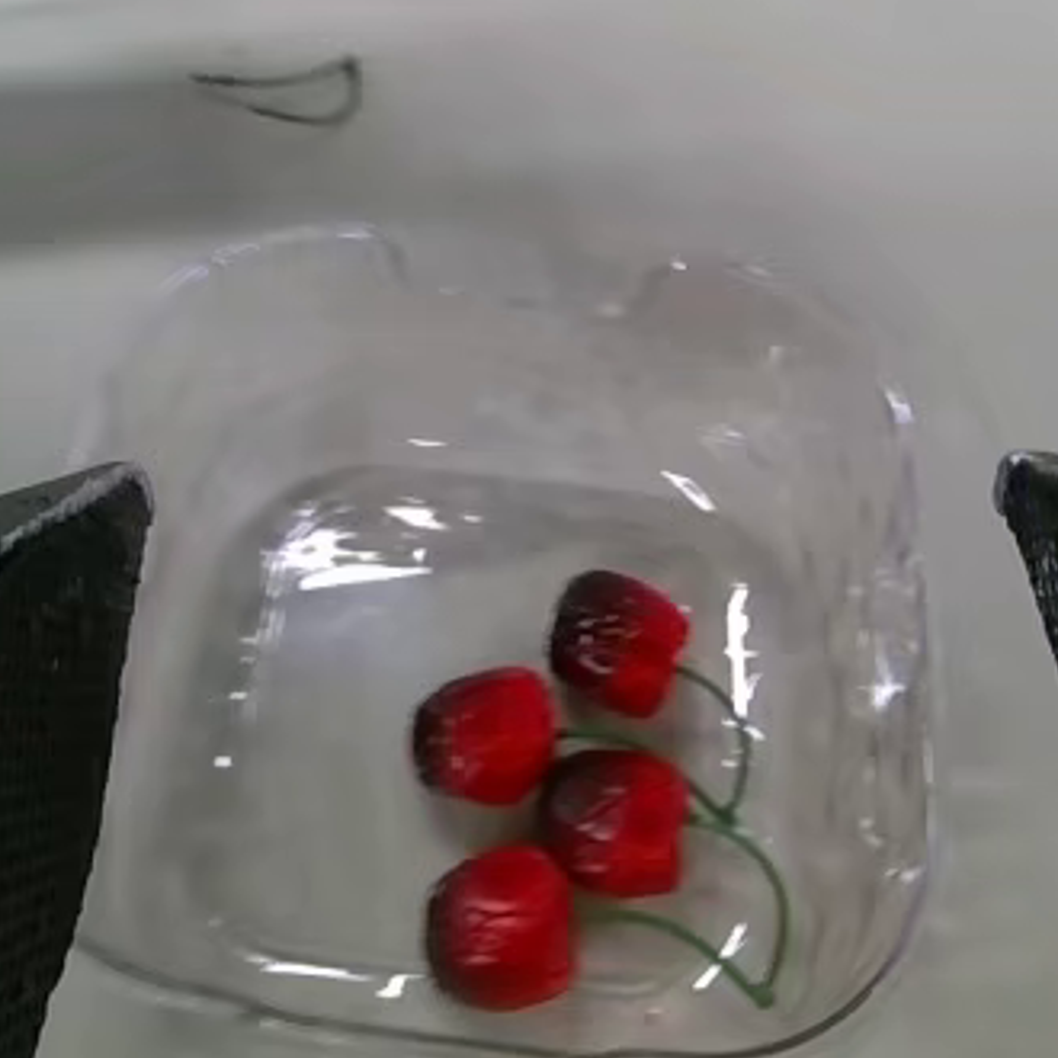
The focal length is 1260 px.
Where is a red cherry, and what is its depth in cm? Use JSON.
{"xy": [498, 934], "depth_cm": 23.0}
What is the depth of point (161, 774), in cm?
26.8
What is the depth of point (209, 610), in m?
0.290
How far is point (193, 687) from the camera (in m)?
0.279
